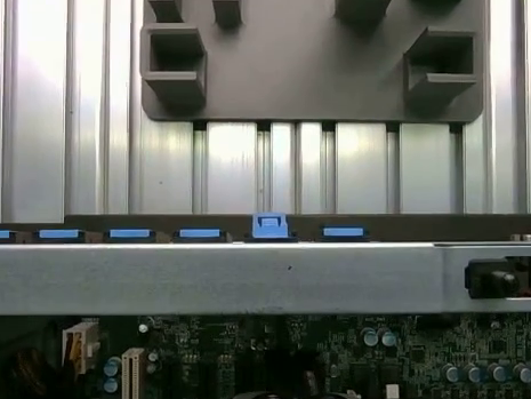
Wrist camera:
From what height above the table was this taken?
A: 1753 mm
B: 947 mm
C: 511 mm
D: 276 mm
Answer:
D
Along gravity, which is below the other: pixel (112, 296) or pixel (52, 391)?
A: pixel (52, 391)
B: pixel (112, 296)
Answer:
A
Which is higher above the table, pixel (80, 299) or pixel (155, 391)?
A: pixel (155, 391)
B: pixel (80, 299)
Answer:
B
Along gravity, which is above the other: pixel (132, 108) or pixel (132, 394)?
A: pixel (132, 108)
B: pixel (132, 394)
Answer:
B
